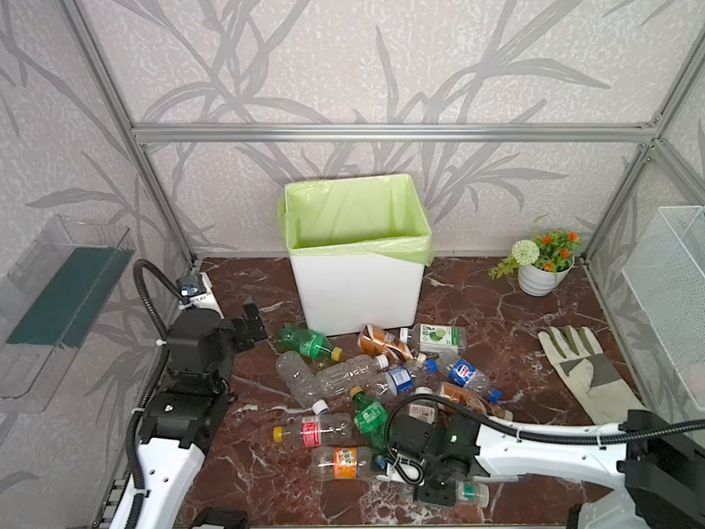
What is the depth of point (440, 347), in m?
1.001
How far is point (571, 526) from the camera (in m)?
0.667
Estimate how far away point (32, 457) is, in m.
0.716
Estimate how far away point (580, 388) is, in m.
0.959
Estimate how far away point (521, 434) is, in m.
0.534
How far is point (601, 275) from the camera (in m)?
1.246
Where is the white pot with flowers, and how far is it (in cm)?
(539, 262), 104.6 cm
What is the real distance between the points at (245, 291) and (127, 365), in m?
0.332
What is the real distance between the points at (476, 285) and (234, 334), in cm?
73.3
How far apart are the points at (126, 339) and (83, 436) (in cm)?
23.0
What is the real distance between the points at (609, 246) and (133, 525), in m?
1.258
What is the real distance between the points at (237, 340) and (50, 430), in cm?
40.8
